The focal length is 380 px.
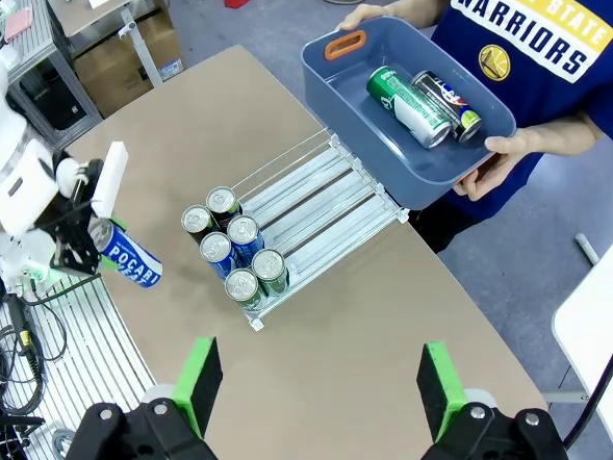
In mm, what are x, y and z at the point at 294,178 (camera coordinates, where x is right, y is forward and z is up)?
(-27, 790, 109)

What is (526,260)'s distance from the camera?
5.409 ft

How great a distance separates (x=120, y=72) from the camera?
5.723 feet

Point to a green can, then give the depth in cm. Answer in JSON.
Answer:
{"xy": [407, 101], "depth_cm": 51.2}

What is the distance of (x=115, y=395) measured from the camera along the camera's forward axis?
745 millimetres

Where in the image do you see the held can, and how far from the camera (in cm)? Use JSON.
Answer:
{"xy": [130, 260], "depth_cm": 47.8}

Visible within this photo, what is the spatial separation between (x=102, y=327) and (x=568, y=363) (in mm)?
1958

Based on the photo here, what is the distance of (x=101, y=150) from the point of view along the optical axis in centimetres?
84.4

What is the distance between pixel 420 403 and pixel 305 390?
0.216 m

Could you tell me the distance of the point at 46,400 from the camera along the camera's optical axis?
0.732 meters

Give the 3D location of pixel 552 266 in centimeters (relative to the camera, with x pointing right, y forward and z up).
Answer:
(125.9, 162.8, -17.9)

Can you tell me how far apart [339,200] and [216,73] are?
49.7cm

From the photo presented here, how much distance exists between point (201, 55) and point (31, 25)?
1.077m

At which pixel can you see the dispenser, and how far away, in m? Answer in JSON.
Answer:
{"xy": [320, 199], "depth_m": 0.770}

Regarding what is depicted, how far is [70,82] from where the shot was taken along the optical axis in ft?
4.997

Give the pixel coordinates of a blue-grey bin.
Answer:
[340,84]

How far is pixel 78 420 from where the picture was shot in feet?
2.358

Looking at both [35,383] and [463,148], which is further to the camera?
[35,383]

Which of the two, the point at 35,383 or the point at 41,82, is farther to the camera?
the point at 41,82

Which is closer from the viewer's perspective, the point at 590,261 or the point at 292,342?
the point at 292,342

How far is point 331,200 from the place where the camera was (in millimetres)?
768
